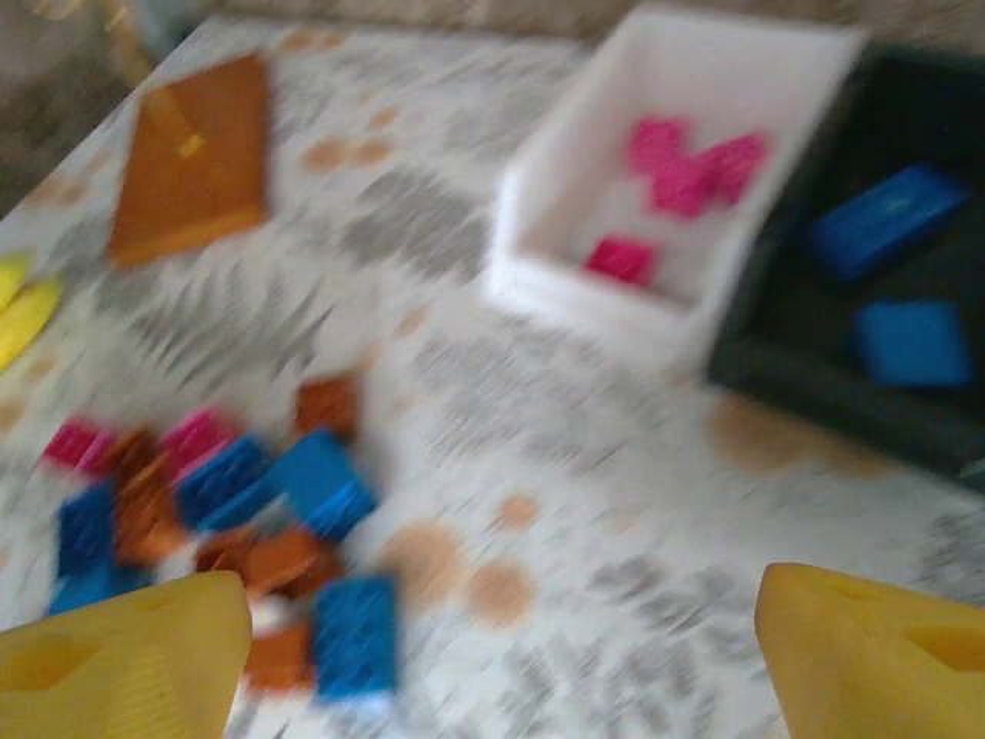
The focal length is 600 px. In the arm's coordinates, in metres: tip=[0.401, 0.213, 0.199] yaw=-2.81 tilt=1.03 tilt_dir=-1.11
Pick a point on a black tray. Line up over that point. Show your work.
Black tray: pixel (816, 387)
Spot straight below the gripper: (601, 693)
Offset right in the image ≈ 0.102 m
Offset up in the image ≈ 0.103 m
Image right, in the arm's axes = (cos(yaw), sin(yaw)) = (cos(-2.81), sin(-2.81)) = (-0.946, -0.326)
Image up, in the arm's axes = (-sin(yaw), cos(yaw)) = (0.326, -0.946)
Move = offset right * image right + offset up * image up = 0.102 * (-0.946, -0.326) + 0.103 * (0.326, -0.946) = (-0.063, -0.131) m
New position = tip + move = (0.401, 0.213) + (-0.063, -0.131) = (0.338, 0.082) m
Distance to move = sqrt((-0.063)^2 + (-0.131)^2) = 0.145 m
Lined up before the move (within 0.02 m)? 0.145 >= 0.02, so no
